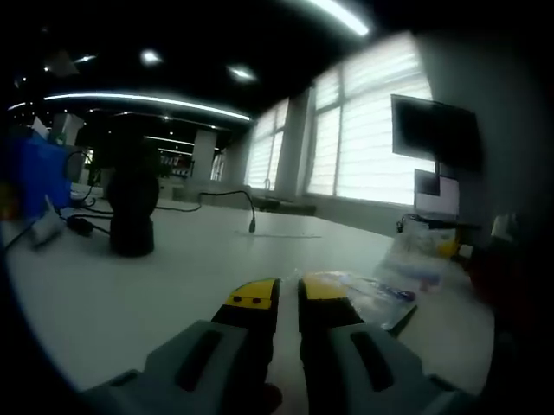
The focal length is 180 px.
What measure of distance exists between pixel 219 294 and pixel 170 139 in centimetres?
549.5

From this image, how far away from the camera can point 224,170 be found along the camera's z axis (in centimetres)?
480.9

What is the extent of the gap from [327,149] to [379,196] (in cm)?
94.5

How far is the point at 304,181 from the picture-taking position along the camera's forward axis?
253.7 centimetres

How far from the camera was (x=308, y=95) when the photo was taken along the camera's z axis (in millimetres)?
2423

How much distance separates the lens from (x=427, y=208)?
2.554 ft

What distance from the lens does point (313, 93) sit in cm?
241.1

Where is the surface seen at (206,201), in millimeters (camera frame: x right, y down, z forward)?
(-489, -5, 1109)

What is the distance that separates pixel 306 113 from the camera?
2439 mm

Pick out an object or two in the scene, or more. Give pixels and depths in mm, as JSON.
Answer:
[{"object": "white table", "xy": [172, 277], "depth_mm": 203}]

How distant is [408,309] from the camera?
16.2 centimetres

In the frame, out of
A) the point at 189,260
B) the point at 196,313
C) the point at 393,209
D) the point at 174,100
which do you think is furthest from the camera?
the point at 174,100

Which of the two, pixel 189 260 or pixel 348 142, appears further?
pixel 348 142

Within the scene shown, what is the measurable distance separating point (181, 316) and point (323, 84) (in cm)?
288.5

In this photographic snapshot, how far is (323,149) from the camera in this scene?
2224 mm

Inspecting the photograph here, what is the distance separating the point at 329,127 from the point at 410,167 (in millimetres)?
1209

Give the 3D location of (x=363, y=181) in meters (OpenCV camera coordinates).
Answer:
(0.794, -0.196, 1.682)

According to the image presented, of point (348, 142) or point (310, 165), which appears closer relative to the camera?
point (348, 142)
